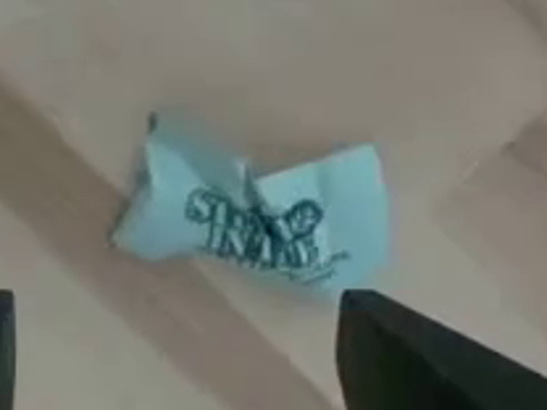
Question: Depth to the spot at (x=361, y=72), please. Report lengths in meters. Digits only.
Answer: 0.197

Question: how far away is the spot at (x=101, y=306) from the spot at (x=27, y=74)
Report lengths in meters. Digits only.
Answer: 0.057

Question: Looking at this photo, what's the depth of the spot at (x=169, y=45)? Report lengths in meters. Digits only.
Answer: 0.184

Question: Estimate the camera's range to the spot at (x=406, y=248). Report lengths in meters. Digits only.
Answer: 0.209

